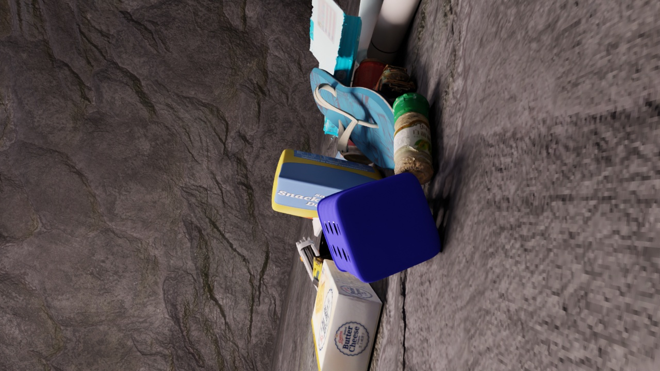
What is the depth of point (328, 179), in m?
0.654
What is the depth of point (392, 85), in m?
0.645
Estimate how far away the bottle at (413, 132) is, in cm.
50.6
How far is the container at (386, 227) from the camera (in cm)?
45.7
